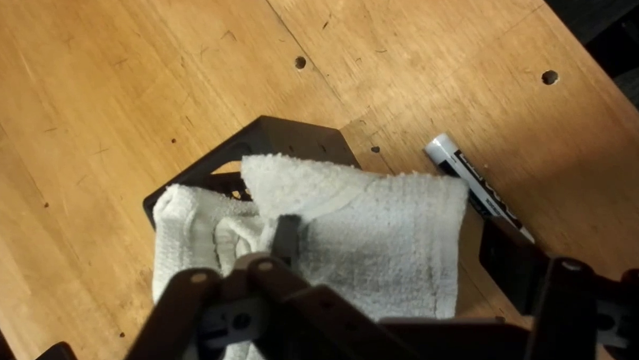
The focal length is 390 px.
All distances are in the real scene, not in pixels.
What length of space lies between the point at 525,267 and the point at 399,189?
4.9 centimetres

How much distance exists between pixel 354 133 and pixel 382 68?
51 millimetres

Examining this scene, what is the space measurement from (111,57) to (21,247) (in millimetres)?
229

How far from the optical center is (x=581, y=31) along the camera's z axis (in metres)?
0.971

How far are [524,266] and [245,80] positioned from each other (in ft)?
0.832

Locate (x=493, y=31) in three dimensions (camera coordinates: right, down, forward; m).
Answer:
(0.116, -0.099, 0.259)

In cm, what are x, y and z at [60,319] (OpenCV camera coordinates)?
(-26.8, 14.4, 40.3)

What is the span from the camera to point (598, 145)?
0.245m

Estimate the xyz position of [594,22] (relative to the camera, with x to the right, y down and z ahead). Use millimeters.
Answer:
(680, -390, 962)

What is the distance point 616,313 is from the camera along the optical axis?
0.111 m

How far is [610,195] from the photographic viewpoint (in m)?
0.245

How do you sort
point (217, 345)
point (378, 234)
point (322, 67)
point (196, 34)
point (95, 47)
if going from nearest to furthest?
point (217, 345), point (378, 234), point (322, 67), point (196, 34), point (95, 47)

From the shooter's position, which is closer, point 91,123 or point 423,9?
point 423,9

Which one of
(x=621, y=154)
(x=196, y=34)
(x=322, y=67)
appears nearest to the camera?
(x=621, y=154)

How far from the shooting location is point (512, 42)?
0.256m

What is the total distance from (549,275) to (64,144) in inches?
16.69

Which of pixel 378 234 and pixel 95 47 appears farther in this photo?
pixel 95 47

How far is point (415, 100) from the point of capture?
0.278 metres

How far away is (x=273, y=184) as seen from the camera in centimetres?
16.2

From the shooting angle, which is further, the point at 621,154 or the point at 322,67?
the point at 322,67

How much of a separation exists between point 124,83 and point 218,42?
103mm

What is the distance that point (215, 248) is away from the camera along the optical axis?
0.204m

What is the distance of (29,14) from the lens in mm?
388
